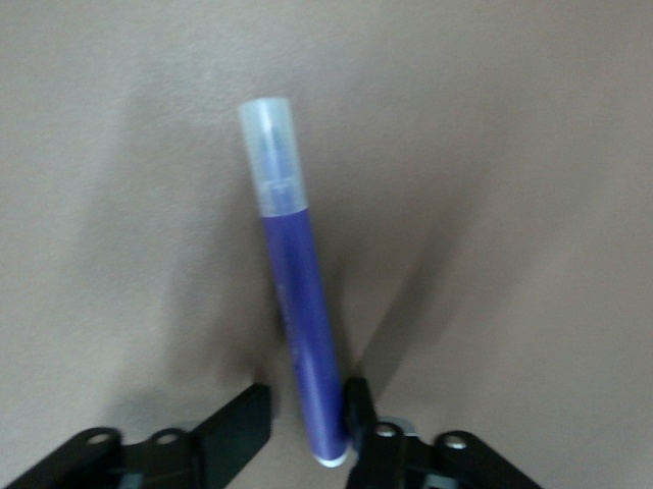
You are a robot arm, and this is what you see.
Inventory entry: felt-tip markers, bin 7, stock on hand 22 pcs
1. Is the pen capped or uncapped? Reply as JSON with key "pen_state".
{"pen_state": "capped"}
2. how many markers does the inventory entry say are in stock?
The entry lists 22 pcs in stock.
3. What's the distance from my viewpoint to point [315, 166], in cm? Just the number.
13.6
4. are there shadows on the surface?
Yes, several soft ones.
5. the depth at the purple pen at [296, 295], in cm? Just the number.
13.3
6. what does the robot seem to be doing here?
It looks like the gripper is picking up or putting down a purple pen.
